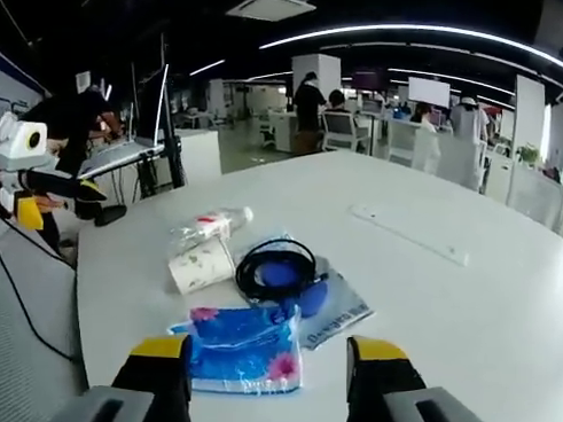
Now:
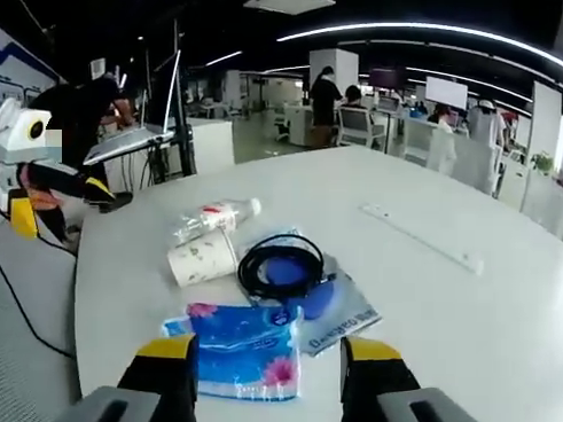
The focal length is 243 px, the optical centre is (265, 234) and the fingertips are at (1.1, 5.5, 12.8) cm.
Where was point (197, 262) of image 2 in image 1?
[197, 269]
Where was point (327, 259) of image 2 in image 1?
[319, 260]
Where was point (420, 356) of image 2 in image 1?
[417, 346]
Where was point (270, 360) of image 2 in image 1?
[272, 356]
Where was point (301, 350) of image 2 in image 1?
[301, 345]
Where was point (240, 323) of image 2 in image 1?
[240, 325]
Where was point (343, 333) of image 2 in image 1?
[338, 327]
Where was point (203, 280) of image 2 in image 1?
[203, 286]
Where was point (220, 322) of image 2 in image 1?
[223, 324]
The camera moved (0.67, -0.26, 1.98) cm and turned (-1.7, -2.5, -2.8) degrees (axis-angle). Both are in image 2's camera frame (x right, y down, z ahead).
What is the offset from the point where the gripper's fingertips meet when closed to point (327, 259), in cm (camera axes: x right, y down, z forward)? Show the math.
In image 1: (319, 260)
Lens distortion: small
Corrected for the turn = (319, 260) rotated by (1.7, 2.5, 2.8) degrees = (329, 256)
Parallax in y = 256 - 259 = -3 px, too small to triangulate
Depth by eye ≈ 34.1 cm
Right of the camera ≈ 8.9 cm
Down from the camera ≈ 3.7 cm
From the fingertips = (right, down, depth) - fingertips = (8.9, 3.7, 34.1) - (1.1, 5.5, 12.8) = (7.8, -1.8, 21.3) cm
Between the fingers? no
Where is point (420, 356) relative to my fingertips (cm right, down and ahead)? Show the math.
In image 1: (417, 346)
Lens distortion: too large to triangulate
Depth by eye ≈ 20.7 cm
Right of the camera ≈ 17.4 cm
Down from the camera ≈ 13.8 cm
From the fingertips = (right, down, depth) - fingertips = (17.4, 13.8, 20.7) - (1.1, 5.5, 12.8) = (16.3, 8.3, 7.9) cm
Between the fingers? no
